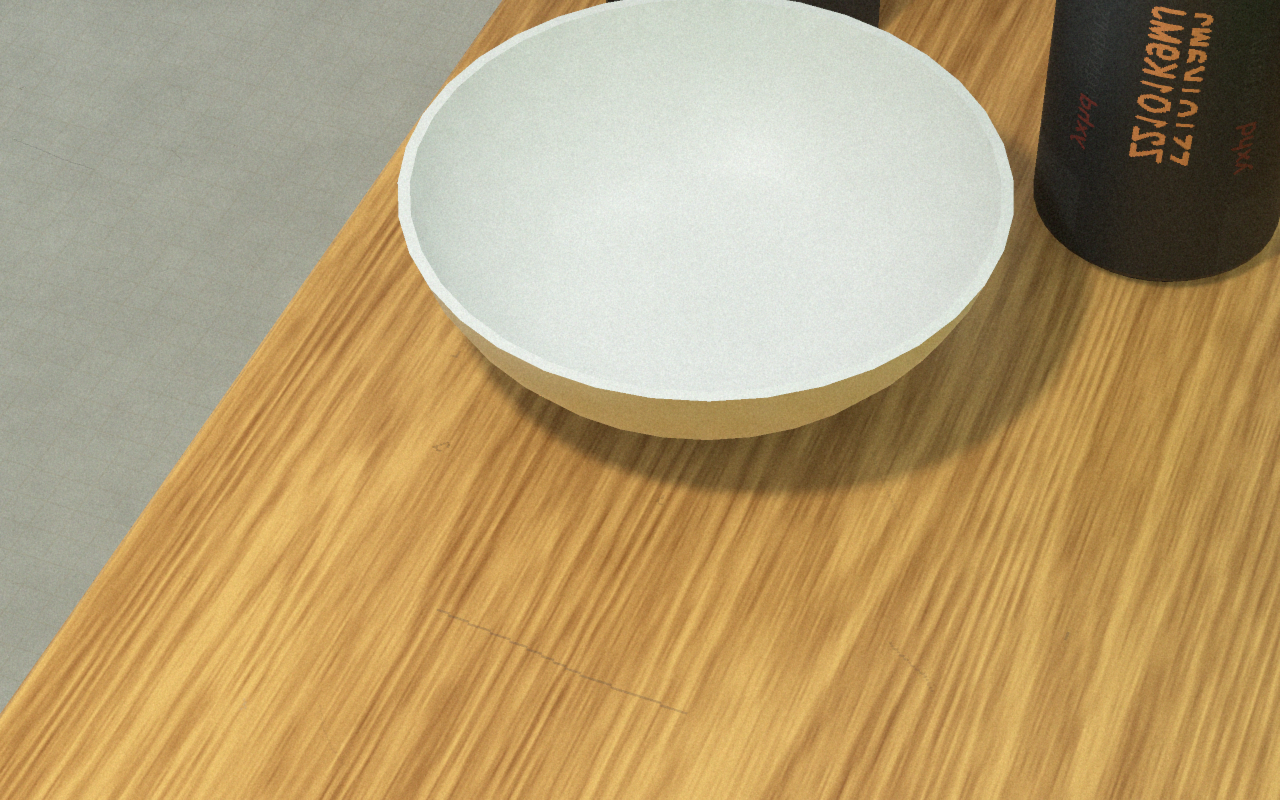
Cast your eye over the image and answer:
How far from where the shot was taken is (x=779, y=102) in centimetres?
72.2

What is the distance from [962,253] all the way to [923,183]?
3.2 centimetres

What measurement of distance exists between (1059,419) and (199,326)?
98.6 cm

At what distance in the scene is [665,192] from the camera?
2.376 ft

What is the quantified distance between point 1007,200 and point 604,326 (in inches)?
4.30

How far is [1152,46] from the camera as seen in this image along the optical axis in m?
0.65

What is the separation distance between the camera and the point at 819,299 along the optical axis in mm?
699

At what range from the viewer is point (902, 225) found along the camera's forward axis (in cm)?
70.0

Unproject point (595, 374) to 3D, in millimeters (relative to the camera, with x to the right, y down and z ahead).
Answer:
(-11, -6, 680)

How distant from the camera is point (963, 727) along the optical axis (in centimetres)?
60.7

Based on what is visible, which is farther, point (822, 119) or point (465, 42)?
point (465, 42)

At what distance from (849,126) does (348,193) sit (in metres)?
0.98

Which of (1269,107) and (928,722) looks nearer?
(928,722)

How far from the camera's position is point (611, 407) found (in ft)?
2.04

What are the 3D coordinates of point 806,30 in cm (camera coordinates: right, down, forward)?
(4.4, -9.8, 71.4)

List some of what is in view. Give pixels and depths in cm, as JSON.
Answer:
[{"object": "bowl", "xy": [705, 211], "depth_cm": 72.2}]

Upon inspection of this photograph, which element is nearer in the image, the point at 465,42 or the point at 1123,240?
the point at 1123,240

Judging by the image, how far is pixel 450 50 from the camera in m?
1.77
